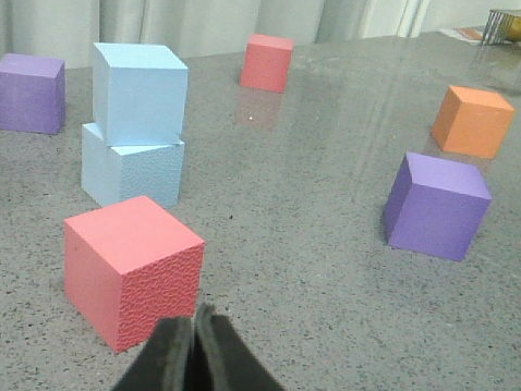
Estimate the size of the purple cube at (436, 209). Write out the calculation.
Actual size ≈ 8.0 cm
Edge pixels: (427, 253), (447, 160)
Size in the image = √((447 - 427)² + (253 - 160)²) = 95 px
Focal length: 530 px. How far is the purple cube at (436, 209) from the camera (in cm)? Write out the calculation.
Depth = focal length · actual size / size in the image = 530 · 8.0 / 95 = 44.6 cm
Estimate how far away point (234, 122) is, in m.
0.638
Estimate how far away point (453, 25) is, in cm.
129.6
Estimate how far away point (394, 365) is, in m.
0.335
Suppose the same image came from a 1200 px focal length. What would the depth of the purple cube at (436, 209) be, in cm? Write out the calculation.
Depth = focal length · actual size / size in the image = 1200 · 8.0 / 95 = 101.1 cm
